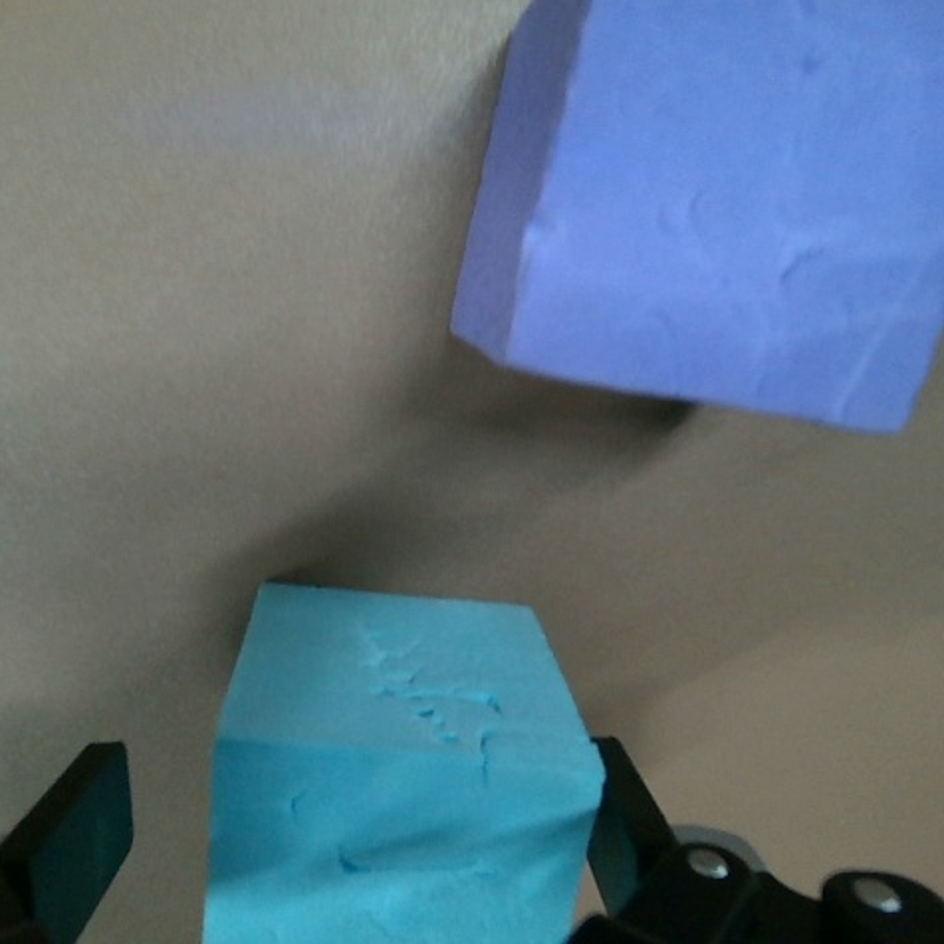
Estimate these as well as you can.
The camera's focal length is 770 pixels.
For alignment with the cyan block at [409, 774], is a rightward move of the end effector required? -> yep
